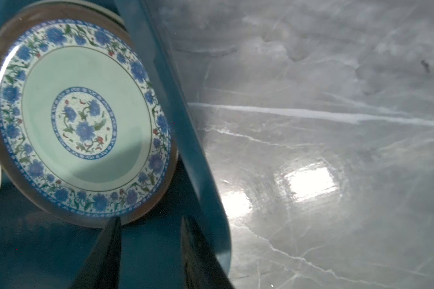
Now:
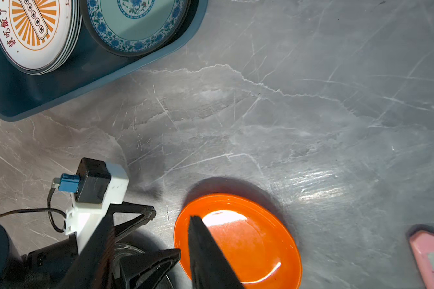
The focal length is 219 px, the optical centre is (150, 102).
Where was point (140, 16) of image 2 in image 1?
[96, 157]
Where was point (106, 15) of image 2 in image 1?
[40, 149]
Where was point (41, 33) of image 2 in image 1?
out of view
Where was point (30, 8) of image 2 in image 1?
out of view
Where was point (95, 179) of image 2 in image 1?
moved
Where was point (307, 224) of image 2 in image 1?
out of view
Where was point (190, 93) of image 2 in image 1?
hidden
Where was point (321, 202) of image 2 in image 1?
out of view
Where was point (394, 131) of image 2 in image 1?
out of view
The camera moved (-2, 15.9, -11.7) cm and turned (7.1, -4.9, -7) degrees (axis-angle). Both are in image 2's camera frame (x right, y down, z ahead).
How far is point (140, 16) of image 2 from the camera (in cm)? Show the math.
In image 1: (96, 157)
Lens distortion: small, but non-square pixels can throw off triangulation
Depth by eye ≈ 28.1 cm
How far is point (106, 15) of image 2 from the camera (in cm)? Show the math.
In image 1: (40, 149)
Lens distortion: small, but non-square pixels can throw off triangulation
Depth by eye ≈ 29.7 cm
